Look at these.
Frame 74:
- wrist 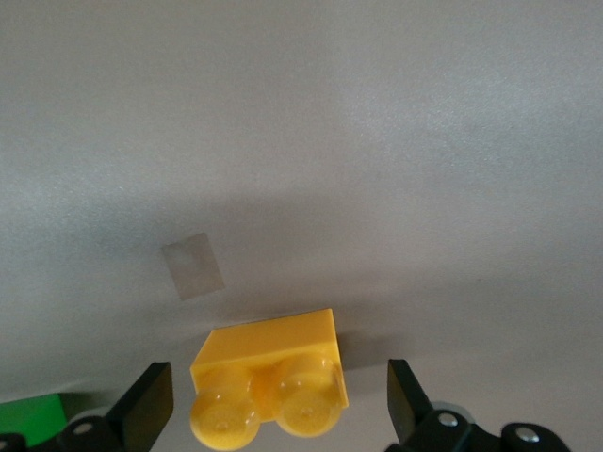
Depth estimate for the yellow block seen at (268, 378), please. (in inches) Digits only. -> 6
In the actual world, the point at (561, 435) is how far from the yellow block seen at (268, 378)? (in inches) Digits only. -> 7
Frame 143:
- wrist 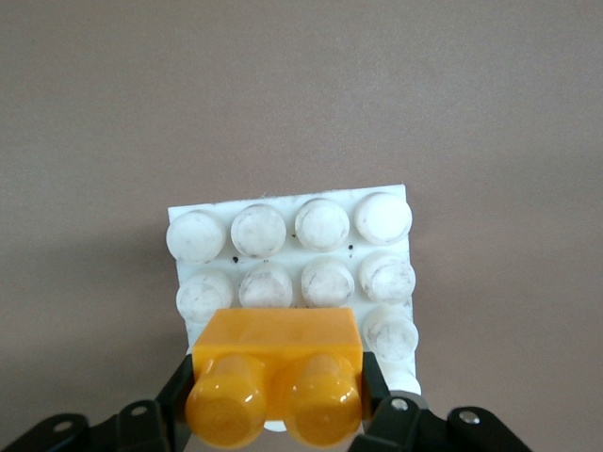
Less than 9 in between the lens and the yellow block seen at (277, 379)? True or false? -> True
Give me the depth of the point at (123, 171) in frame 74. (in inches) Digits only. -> 7
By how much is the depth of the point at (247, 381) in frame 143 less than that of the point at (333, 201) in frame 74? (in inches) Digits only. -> 2
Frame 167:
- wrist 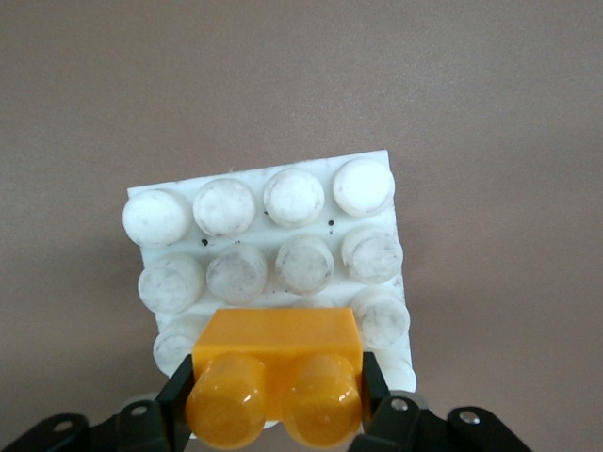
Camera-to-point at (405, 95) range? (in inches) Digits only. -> 7
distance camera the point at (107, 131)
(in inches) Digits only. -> 7
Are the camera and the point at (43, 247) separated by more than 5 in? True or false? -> True
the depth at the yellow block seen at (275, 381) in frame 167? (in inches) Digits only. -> 5
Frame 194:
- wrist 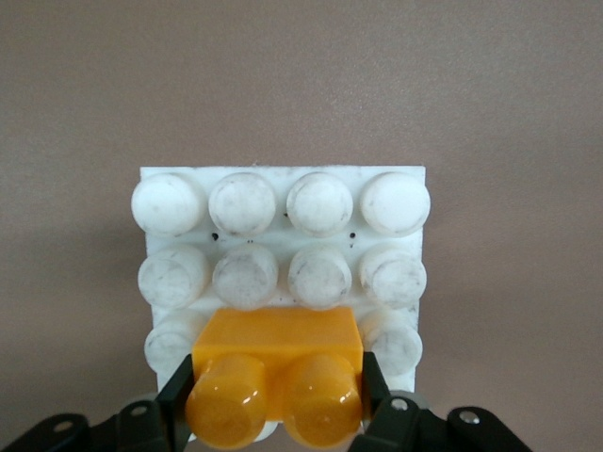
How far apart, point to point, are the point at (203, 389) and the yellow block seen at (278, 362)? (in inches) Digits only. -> 1
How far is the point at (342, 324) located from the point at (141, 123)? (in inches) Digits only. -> 5
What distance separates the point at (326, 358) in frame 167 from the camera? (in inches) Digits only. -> 5
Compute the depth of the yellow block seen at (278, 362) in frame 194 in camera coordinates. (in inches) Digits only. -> 5
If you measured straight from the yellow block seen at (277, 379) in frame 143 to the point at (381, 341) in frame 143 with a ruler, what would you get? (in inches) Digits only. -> 3
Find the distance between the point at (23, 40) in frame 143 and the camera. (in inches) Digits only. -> 7
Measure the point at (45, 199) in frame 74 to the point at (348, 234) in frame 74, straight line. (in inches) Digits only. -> 6
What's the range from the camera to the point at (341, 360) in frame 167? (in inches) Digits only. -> 5
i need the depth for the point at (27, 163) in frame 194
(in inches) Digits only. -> 7
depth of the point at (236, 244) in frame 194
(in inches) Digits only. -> 6
